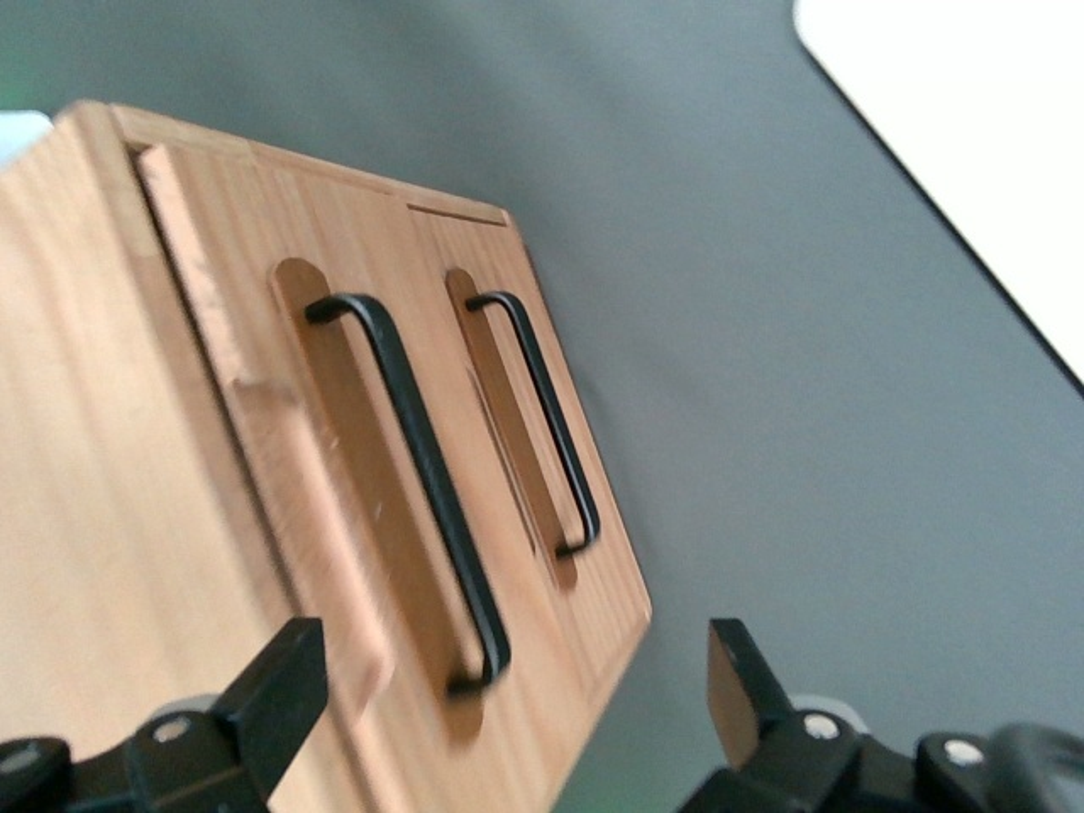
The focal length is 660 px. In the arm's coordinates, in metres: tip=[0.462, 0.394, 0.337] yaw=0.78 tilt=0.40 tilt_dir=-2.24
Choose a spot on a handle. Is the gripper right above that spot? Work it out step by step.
Handle: at (375, 317)
Spot straight below the gripper: (724, 399)
Gap right in the image ≈ -0.094 m
Gap up in the image ≈ 0.072 m
Image right, in the arm's axes = (cos(yaw), sin(yaw)) = (cos(0.78), sin(0.78)) = (0.711, 0.703)
Image up, in the arm's axes = (-sin(yaw), cos(yaw)) = (-0.703, 0.711)
Move = gap right * image right + gap up * image up = -0.094 * (0.711, 0.703) + 0.072 * (-0.703, 0.711) = (-0.117, -0.015) m
Goal = tip + move = (0.462, 0.394) + (-0.117, -0.015) = (0.345, 0.379) m
Length of the move = sqrt((-0.117)^2 + (-0.015)^2) = 0.118 m
Lined up (within 0.02 m)? 0.118 >= 0.02, so no
